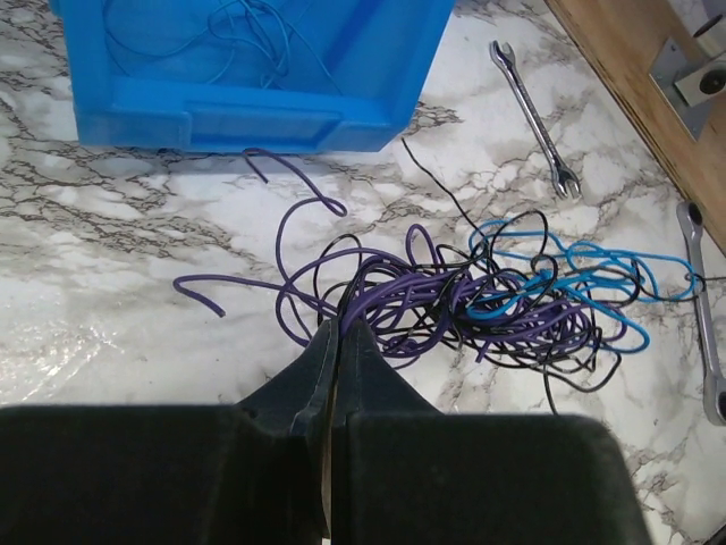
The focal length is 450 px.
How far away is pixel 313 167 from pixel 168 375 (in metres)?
0.141

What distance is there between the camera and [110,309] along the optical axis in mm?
200

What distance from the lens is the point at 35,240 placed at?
0.629 ft

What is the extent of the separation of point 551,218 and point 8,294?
360 mm

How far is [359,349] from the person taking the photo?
0.113 metres

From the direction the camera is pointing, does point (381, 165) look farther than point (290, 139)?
Yes

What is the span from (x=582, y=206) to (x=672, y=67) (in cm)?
26.6

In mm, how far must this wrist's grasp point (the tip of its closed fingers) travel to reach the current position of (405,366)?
126

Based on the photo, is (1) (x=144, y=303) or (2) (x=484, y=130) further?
(2) (x=484, y=130)

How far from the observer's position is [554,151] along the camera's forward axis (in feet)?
1.251

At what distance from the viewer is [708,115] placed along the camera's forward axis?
21.04 inches

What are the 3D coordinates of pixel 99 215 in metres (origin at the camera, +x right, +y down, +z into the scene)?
(-0.125, -0.029, 0.206)

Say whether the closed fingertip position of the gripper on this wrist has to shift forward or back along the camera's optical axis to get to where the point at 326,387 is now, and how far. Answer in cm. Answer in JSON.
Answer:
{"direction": "back", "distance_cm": 6.0}

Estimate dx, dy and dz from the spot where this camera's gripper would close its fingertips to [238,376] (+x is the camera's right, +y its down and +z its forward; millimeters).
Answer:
(-57, 30, 72)

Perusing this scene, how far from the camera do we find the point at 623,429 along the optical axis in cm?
35.4

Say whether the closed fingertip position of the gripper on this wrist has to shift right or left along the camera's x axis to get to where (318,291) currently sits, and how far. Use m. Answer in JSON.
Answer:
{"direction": "left", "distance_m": 0.021}

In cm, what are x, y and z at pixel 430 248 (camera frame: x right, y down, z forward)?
(4.3, -2.0, 29.6)

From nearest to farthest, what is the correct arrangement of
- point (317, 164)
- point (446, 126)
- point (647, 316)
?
point (317, 164)
point (446, 126)
point (647, 316)

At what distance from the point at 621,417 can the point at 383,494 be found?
0.397m

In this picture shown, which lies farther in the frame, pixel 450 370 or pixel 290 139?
pixel 450 370

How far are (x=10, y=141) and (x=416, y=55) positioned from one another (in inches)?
7.39

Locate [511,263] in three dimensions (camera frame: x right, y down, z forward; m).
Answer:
(0.108, -0.010, 0.332)

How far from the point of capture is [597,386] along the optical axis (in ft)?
1.149

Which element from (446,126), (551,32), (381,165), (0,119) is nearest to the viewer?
(0,119)

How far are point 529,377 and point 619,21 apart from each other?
0.418 meters

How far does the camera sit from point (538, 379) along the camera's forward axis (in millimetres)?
320

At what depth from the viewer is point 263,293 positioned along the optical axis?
0.236 meters
